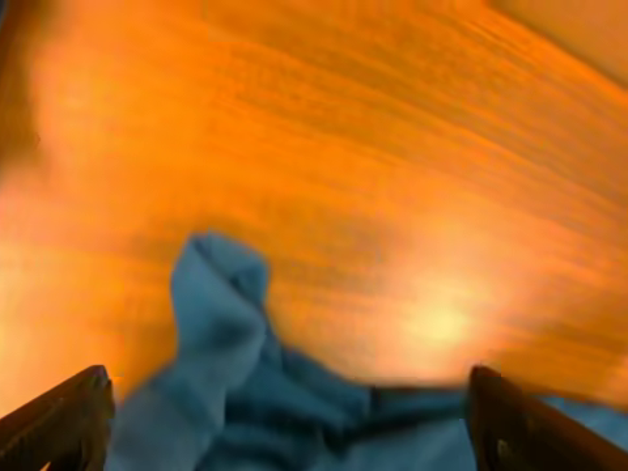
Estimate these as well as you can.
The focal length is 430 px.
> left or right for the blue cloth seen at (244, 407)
left
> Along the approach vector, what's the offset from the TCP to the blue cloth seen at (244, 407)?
approx. 4.7 inches
